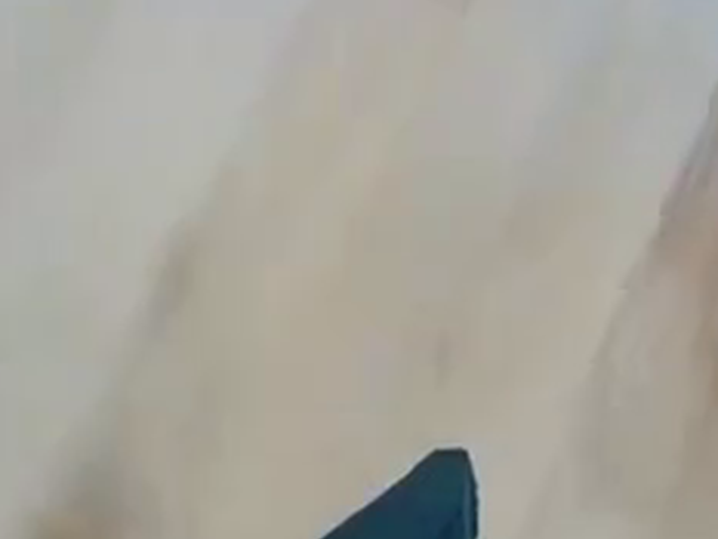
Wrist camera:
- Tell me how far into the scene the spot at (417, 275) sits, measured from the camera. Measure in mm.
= 330
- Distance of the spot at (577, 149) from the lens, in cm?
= 34.8
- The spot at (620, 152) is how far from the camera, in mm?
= 353
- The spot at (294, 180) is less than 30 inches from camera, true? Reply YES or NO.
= YES.
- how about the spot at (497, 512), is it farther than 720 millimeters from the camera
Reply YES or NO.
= NO.
